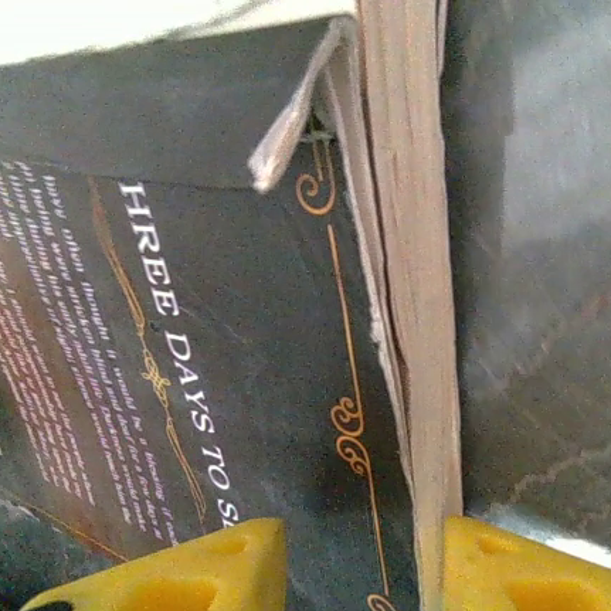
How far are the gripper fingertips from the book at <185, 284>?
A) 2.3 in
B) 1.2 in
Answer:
A
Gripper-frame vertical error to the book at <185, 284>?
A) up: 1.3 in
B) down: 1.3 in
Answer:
A
